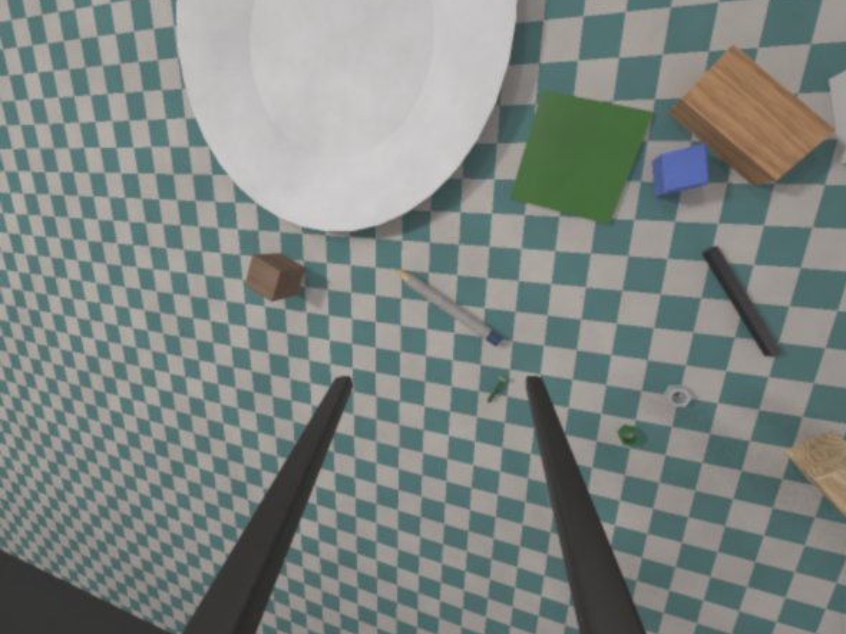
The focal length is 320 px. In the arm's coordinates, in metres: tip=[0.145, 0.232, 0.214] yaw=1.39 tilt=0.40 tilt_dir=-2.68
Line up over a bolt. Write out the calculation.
Bolt: at (498, 386)
Spot straight below the gripper: (496, 304)
Gap right in the picture ≈ 0.004 m
Gap up in the picture ≈ -0.064 m
Picture right, in the arm's axes = (cos(yaw), sin(yaw)) = (cos(1.39), sin(1.39)) = (0.180, 0.984)
Picture up, in the arm's axes = (-sin(yaw), cos(yaw)) = (-0.984, 0.180)
Move = gap right × picture right + gap up × picture up = 0.004 × (0.180, 0.984) + (-0.064) × (-0.984, 0.180) = (0.064, -0.008) m
Target = tip + move = (0.145, 0.232) + (0.064, -0.008) = (0.209, 0.224) m
Distance to move = √(0.064² + (-0.008)²) = 0.064 m
Lined up before moving (within 0.02 m)? 0.064 ≥ 0.02, so no
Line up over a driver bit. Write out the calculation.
Driver bit: at (742, 301)
Spot straight below the gripper: (496, 304)
Gap right in the picture ≈ 0.152 m
Gap up in the picture ≈ 0.010 m
Picture right, in the arm's axes = (cos(yaw), sin(yaw)) = (cos(1.39), sin(1.39)) = (0.180, 0.984)
Picture up, in the arm's axes = (-sin(yaw), cos(yaw)) = (-0.984, 0.180)
Move = gap right × picture right + gap up × picture up = 0.152 × (0.180, 0.984) + 0.010 × (-0.984, 0.180) = (0.018, 0.151) m
Target = tip + move = (0.145, 0.232) + (0.018, 0.151) = (0.163, 0.383) m
Distance to move = √(0.018² + 0.151²) = 0.152 m
Lined up before moving (within 0.02 m)? 0.152 ≥ 0.02, so no
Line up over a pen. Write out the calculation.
Pen: at (450, 307)
Spot straight below the gripper: (496, 304)
Gap right in the picture ≈ -0.033 m
Gap up in the picture ≈ -0.002 m
Picture right, in the arm's axes = (cos(yaw), sin(yaw)) = (cos(1.39), sin(1.39)) = (0.180, 0.984)
Picture up, in the arm's axes = (-sin(yaw), cos(yaw)) = (-0.984, 0.180)
Move = gap right × picture right + gap up × picture up = -0.033 × (0.180, 0.984) + (-0.002) × (-0.984, 0.180) = (-0.004, -0.033) m
Target = tip + move = (0.145, 0.232) + (-0.004, -0.033) = (0.141, 0.199) m
Distance to move = √((-0.004)² + (-0.033)²) = 0.033 m
Lined up before moving (within 0.02 m)? 0.033 ≥ 0.02, so no
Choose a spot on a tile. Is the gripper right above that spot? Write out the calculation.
Tile: at (580, 155)
Spot straight below the gripper: (496, 304)
Gap right in the picture ≈ 0.054 m
Gap up in the picture ≈ 0.101 m
Picture right, in the arm's axes = (cos(yaw), sin(yaw)) = (cos(1.39), sin(1.39)) = (0.180, 0.984)
Picture up, in the arm's axes = (-sin(yaw), cos(yaw)) = (-0.984, 0.180)
Move = gap right × picture right + gap up × picture up = 0.054 × (0.180, 0.984) + 0.101 × (-0.984, 0.180) = (-0.090, 0.071) m
Target = tip + move = (0.145, 0.232) + (-0.090, 0.071) = (0.055, 0.303) m
Distance to move = √((-0.090)² + 0.071²) = 0.115 m
Lined up (within 0.02 m)? 0.115 ≥ 0.02, so no
